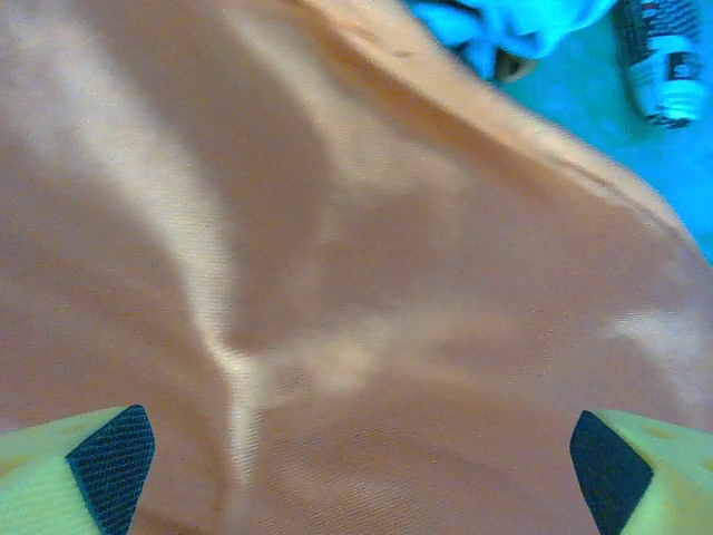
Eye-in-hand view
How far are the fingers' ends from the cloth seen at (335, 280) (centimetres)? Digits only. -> 8.8
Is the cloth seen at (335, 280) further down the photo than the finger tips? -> no
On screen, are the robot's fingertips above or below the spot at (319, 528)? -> above
